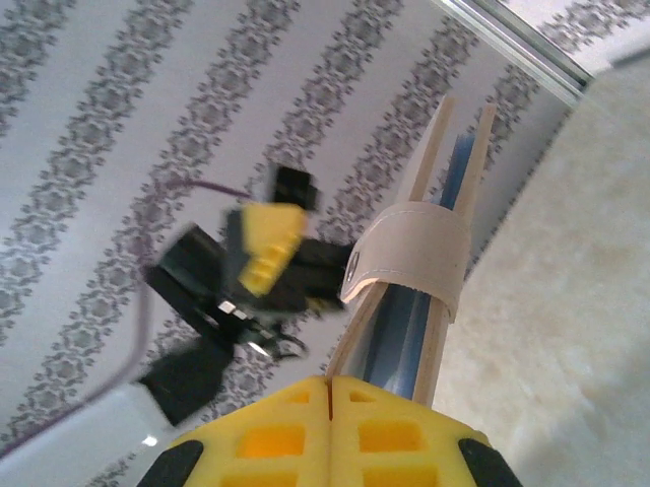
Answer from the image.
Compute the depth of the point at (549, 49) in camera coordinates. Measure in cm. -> 63.3 centimeters
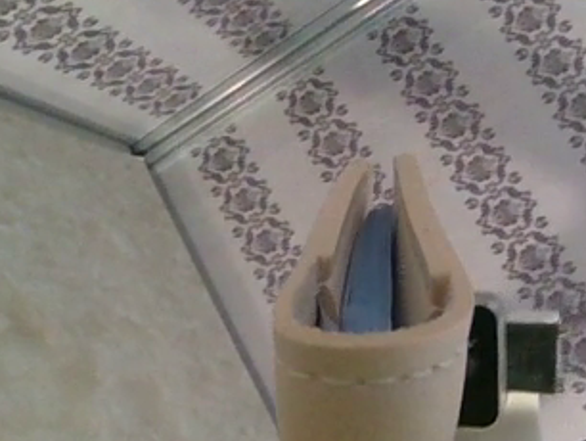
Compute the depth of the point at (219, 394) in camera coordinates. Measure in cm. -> 76.2 centimeters
